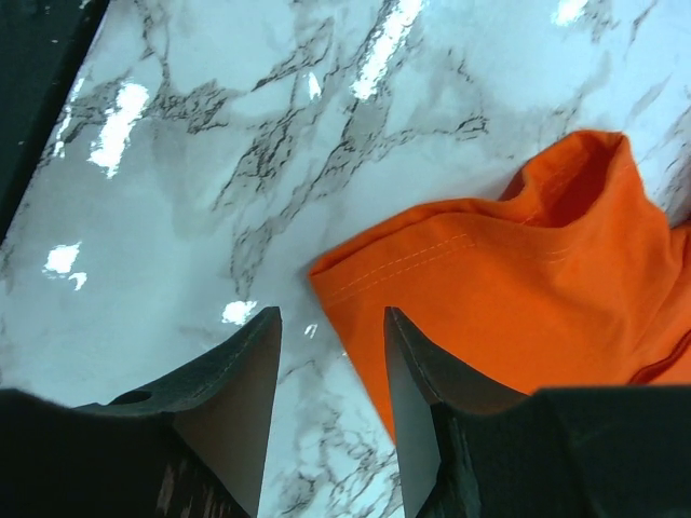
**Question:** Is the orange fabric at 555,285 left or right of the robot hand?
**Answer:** right

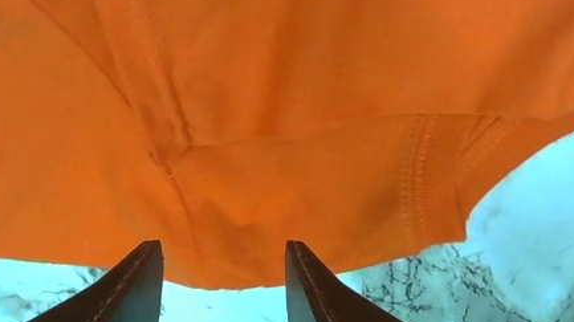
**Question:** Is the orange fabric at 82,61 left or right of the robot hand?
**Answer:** left

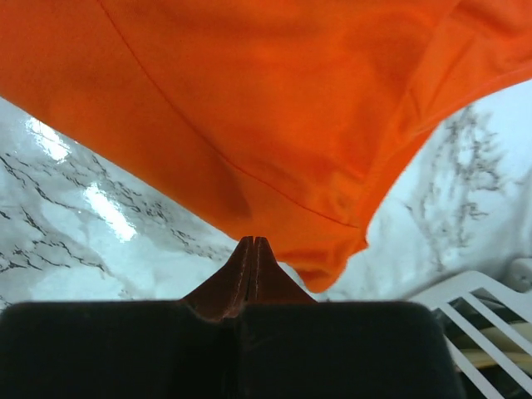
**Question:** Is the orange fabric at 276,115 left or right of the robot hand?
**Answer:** right

